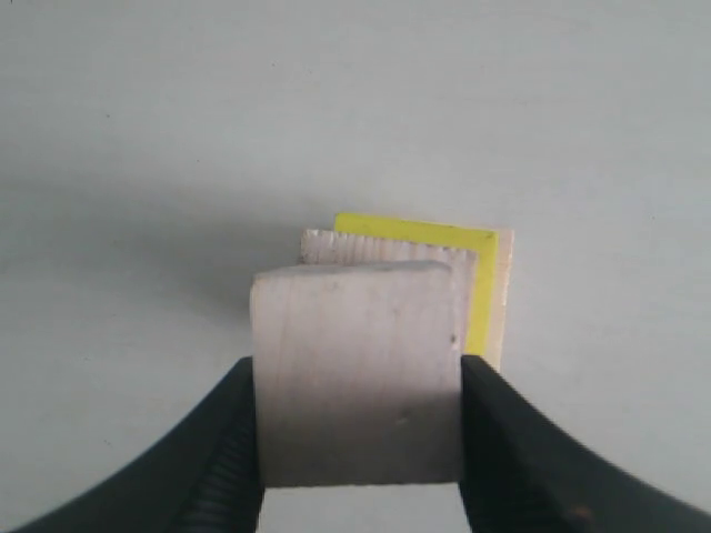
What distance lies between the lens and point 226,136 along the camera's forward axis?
0.369 meters

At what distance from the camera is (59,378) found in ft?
1.256

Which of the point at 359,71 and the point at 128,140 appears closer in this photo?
the point at 359,71

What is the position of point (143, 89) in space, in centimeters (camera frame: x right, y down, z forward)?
(-14.6, -10.9, 38.3)

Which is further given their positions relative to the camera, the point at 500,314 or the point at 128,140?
the point at 128,140

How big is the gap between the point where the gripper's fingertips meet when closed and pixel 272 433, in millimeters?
24

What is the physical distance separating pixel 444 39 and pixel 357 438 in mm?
300

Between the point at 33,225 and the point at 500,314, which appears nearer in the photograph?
the point at 500,314

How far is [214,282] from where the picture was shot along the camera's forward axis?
1.197 feet

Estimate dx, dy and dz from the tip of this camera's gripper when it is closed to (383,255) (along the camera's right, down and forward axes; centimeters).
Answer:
(0.7, -3.1, 3.4)

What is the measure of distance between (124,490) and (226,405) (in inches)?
1.02

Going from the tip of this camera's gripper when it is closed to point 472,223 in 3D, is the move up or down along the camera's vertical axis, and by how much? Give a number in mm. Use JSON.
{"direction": "up", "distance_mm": 47}

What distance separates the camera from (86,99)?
0.392m

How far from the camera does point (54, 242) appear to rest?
1.282ft

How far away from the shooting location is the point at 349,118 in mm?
352

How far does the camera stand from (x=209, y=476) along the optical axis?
3.03 inches

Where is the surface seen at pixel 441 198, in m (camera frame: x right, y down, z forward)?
(0.054, -0.029, 0.338)

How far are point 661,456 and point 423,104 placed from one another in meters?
0.244

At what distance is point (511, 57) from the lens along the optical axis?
0.335m

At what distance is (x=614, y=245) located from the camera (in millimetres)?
317

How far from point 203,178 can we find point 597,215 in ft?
0.818

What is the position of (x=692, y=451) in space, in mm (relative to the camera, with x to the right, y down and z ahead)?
(186, 113, 302)

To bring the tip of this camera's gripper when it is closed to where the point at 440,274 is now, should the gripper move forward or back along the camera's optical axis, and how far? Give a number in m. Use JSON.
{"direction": "back", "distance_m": 0.019}

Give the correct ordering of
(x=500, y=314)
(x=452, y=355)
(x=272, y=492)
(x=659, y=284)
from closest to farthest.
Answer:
(x=272, y=492)
(x=452, y=355)
(x=500, y=314)
(x=659, y=284)

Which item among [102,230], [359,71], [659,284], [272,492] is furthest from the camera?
[102,230]

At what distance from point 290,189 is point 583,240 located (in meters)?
0.182
